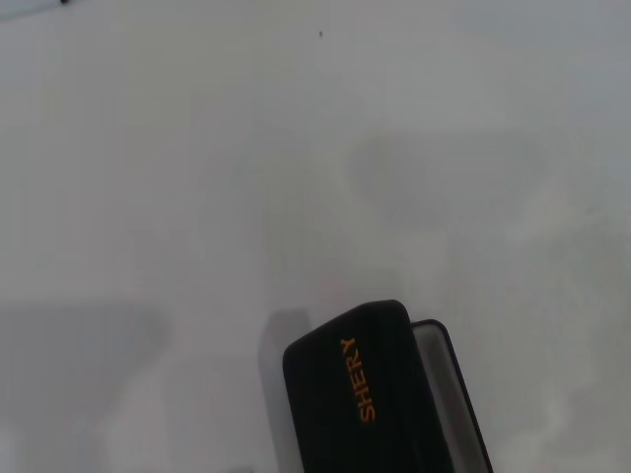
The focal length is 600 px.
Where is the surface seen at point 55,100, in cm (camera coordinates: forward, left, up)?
(39.8, 16.6, 9.2)

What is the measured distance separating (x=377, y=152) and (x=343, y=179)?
0.032 metres

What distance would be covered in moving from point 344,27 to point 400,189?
0.131 metres

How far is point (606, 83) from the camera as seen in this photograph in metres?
0.438

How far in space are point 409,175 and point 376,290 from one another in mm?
84

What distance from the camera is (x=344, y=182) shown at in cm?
39.4

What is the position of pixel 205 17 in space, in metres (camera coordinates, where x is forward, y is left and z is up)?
(0.428, 0.073, 0.157)

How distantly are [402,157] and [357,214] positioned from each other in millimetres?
54

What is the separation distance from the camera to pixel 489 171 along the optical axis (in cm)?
40.8

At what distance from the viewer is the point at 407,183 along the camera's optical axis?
1.305 ft

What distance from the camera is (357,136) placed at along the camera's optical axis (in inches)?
16.02

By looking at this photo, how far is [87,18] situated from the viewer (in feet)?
1.378

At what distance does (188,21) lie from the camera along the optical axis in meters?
0.425

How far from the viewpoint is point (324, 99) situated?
414mm

